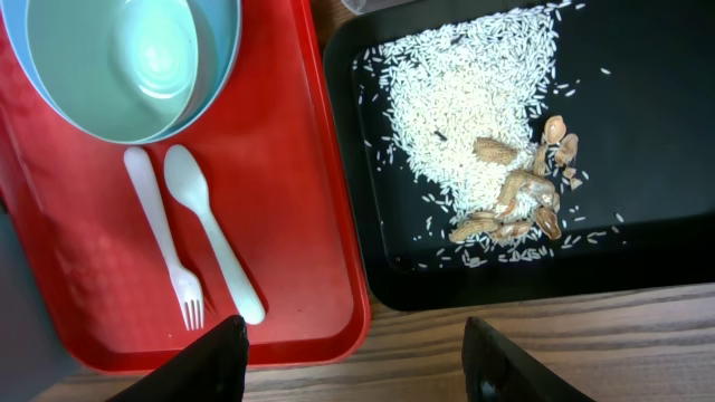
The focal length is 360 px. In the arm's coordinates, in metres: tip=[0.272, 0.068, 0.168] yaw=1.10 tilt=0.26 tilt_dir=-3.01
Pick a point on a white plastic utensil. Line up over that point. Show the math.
White plastic utensil: at (184, 178)
Where the gripper would land: (391, 197)
Gap right in the picture ~ -0.160 m
Gap up in the picture ~ 0.010 m
Picture right, in the arm's axes = (cos(yaw), sin(yaw)) = (cos(1.10), sin(1.10)) = (0.454, 0.891)
Picture up, in the arm's axes = (-sin(yaw), cos(yaw)) = (-0.891, 0.454)
Move = gap right * picture right + gap up * picture up = -0.160 * (0.454, 0.891) + 0.010 * (-0.891, 0.454) = (-0.082, -0.138) m
Goal = tip + move = (0.272, 0.068) + (-0.082, -0.138) = (0.190, -0.070) m
Length of the move = sqrt((-0.082)**2 + (-0.138)**2) = 0.161 m
Lined up already (within 0.02 m)? 0.161 >= 0.02, so no
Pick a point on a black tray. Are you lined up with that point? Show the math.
Black tray: at (637, 112)
Where the gripper would land: (391, 197)
Gap right in the picture ~ 0.151 m
Gap up in the picture ~ 0.060 m
Picture right, in the arm's axes = (cos(yaw), sin(yaw)) = (cos(1.10), sin(1.10)) = (0.454, 0.891)
Picture up, in the arm's axes = (-sin(yaw), cos(yaw)) = (-0.891, 0.454)
Move = gap right * picture right + gap up * picture up = 0.151 * (0.454, 0.891) + 0.060 * (-0.891, 0.454) = (0.015, 0.162) m
Goal = tip + move = (0.272, 0.068) + (0.015, 0.162) = (0.287, 0.230) m
Length of the move = sqrt(0.015**2 + 0.162**2) = 0.163 m
Lined up (within 0.02 m)? 0.163 >= 0.02, so no
